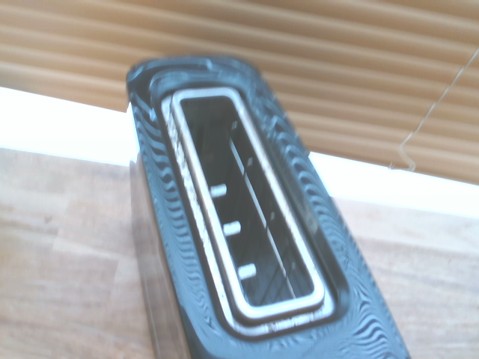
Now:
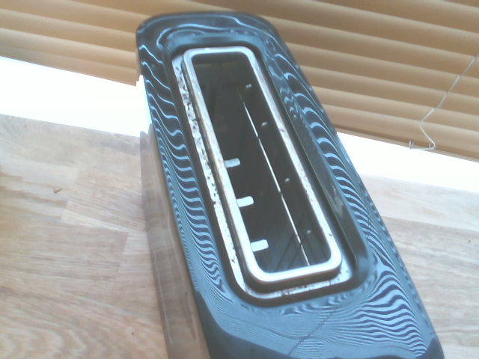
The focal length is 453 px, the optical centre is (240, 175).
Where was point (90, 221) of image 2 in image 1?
[82, 249]
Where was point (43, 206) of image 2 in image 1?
[35, 234]
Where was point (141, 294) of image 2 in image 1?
[132, 320]
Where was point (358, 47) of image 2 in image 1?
[338, 76]
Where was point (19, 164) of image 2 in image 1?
[11, 194]
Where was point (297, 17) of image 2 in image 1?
[279, 49]
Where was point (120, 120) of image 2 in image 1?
[110, 148]
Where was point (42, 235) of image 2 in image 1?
[34, 264]
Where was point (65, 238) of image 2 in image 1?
[57, 266]
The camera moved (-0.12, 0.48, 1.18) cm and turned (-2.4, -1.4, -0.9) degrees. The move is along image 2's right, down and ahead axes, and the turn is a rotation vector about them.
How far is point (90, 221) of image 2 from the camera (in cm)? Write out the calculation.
Match in image 1: (82, 249)
Lens distortion: small
With the camera's turn undone = (82, 249) rotated by (2.4, 1.4, 0.9) degrees = (94, 227)
Shift in y = 227 - 221 = 6 px, too small to triangulate
Depth by eye ≈ 32.0 cm
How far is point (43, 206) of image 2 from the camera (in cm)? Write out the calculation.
Match in image 1: (35, 234)
Lens distortion: small
With the camera's turn undone = (35, 234) rotated by (2.4, 1.4, 0.9) degrees = (48, 211)
Shift in x = 48 - 43 = 5 px, too small to triangulate
Depth by eye ≈ 32.2 cm
